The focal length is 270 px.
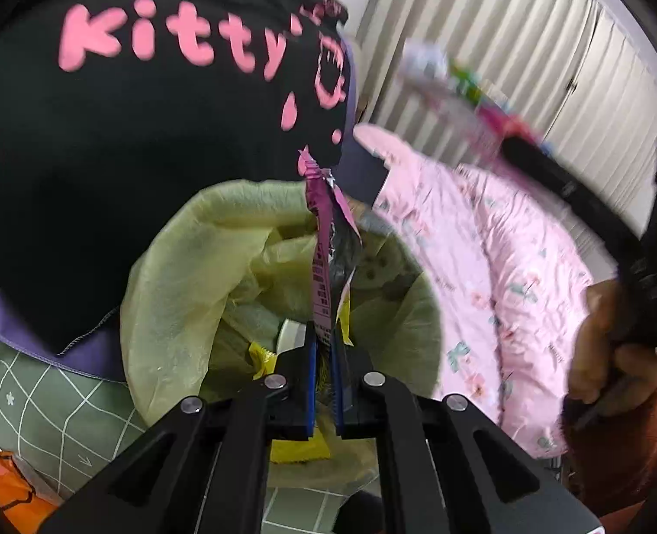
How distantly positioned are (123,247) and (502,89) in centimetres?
202.6

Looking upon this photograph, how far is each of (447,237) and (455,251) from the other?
0.066 m

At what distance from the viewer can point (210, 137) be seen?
0.679ft

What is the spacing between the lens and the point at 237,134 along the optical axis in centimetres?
24.3

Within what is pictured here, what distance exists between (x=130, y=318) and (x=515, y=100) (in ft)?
6.867

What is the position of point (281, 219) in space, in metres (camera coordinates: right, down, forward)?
(-0.038, -0.038, 0.209)

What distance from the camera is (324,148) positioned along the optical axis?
2.136ft

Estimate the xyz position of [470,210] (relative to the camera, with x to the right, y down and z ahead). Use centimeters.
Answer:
(70.2, -27.6, 115.7)

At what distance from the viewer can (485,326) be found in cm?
70.9

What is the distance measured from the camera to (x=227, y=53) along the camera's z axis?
182 millimetres

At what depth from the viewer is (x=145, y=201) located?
0.524ft

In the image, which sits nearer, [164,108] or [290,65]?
[164,108]

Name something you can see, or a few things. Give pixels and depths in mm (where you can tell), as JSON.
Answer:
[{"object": "yellow-green bag", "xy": [172, 271], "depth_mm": 144}, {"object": "cartoon wrapper", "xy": [431, 63]}, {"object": "orange bag", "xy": [7, 479]}, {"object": "green checked sheet", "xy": [42, 401]}, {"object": "thin magenta wrapper", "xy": [323, 250], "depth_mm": 102}]

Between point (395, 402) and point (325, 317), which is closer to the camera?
point (395, 402)

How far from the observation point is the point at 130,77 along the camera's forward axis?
11.2cm

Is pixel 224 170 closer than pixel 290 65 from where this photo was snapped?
Yes

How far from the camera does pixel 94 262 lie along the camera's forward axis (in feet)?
0.442

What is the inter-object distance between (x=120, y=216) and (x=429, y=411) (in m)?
0.209
